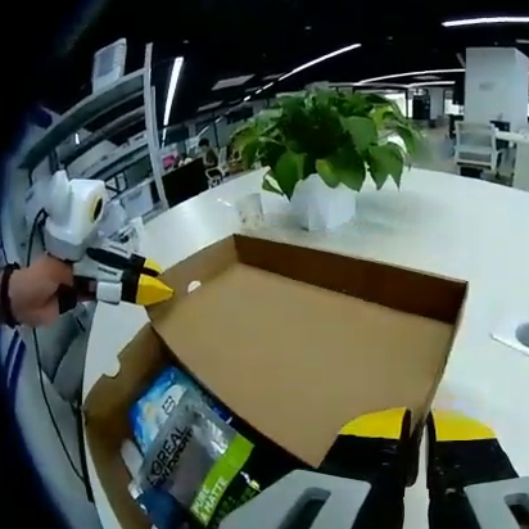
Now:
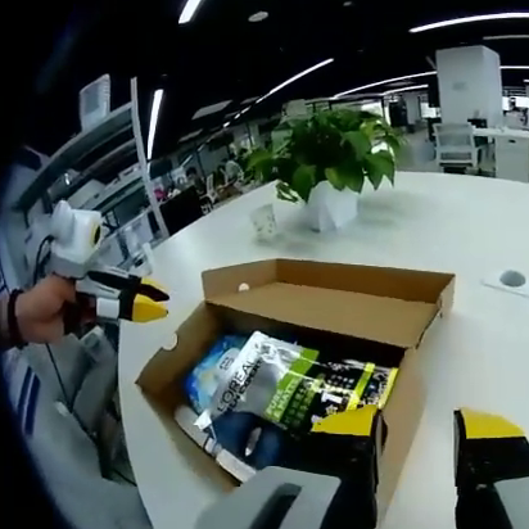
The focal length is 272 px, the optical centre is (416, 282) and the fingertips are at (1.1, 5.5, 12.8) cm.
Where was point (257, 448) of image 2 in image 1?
out of view
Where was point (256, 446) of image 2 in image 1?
out of view
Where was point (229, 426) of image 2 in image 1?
[159, 505]
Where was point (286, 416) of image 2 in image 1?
[215, 520]
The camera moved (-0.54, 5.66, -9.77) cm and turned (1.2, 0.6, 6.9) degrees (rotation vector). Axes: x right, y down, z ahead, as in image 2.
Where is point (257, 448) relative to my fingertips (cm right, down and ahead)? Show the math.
In image 1: out of view, so can't triangulate
Depth ≈ 14.7 cm
Right of the camera ≈ -11.7 cm
Down from the camera ≈ 12.2 cm
Offset = (right, down, depth) - fingertips = (-11.7, 12.2, 14.7) - (1.1, 5.5, 12.8) = (-12.8, 6.7, 1.9) cm
Would the fingertips close on that exact spot? no
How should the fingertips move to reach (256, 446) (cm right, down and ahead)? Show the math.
In image 1: out of view, so can't triangulate
Depth ≈ 14.8 cm
Right of the camera ≈ -11.8 cm
Down from the camera ≈ 12.0 cm
Offset = (right, down, depth) - fingertips = (-11.8, 12.0, 14.8) - (1.1, 5.5, 12.8) = (-12.9, 6.5, 2.0) cm
Would the fingertips close on that exact spot? no
